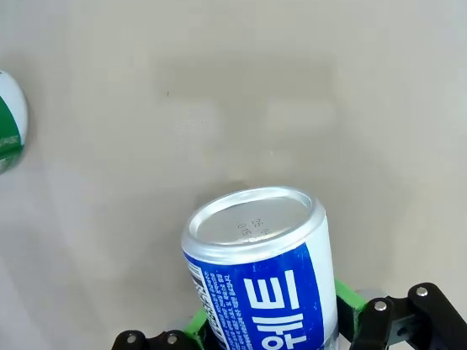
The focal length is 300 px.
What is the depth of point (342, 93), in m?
0.131
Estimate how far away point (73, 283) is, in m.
0.138
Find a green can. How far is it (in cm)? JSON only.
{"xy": [6, 100], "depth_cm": 10.0}
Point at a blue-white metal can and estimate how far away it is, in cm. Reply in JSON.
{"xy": [257, 246], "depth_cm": 8.6}
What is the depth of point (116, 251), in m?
0.136
